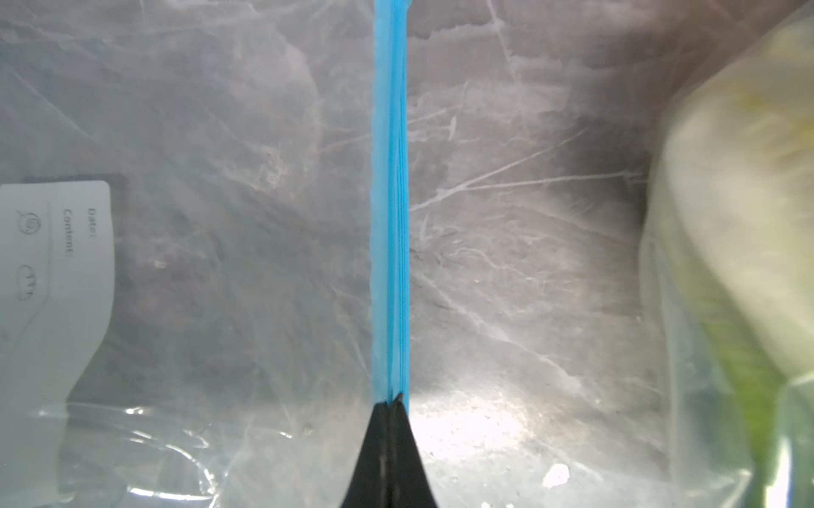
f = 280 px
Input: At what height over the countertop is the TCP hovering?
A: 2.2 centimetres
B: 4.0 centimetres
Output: B
